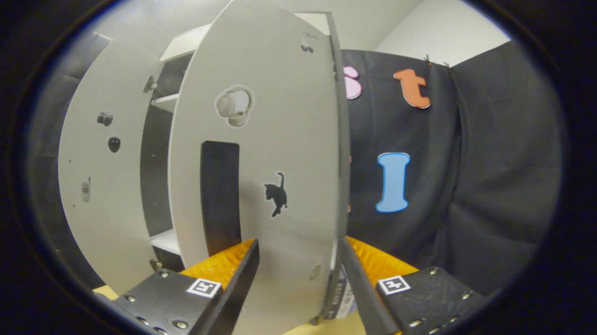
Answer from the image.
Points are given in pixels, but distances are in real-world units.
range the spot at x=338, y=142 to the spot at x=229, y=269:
28.2 centimetres
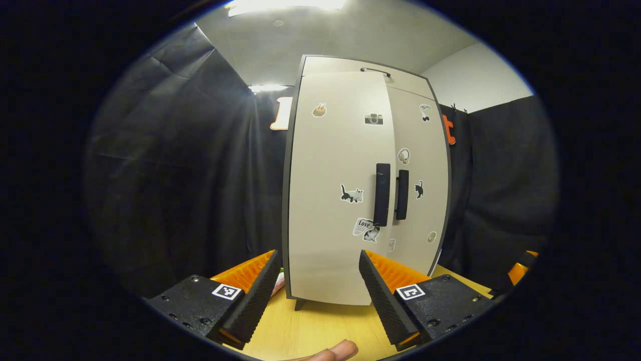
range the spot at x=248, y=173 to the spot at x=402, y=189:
81.7 centimetres
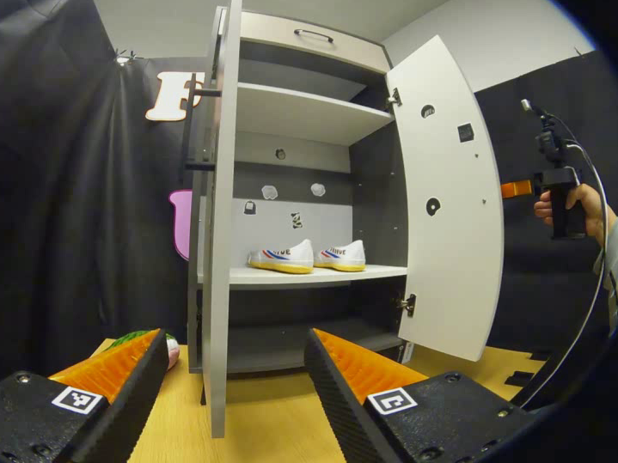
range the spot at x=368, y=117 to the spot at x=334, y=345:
68.2 centimetres
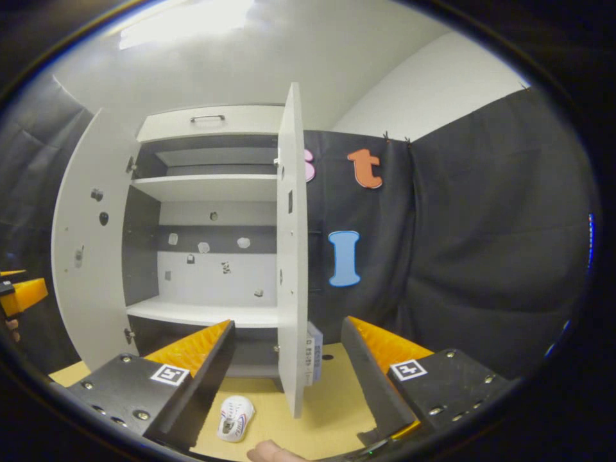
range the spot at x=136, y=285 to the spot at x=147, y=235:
24.6 centimetres
